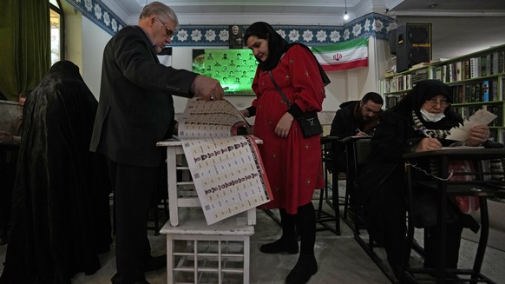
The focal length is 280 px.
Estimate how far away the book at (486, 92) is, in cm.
338.3
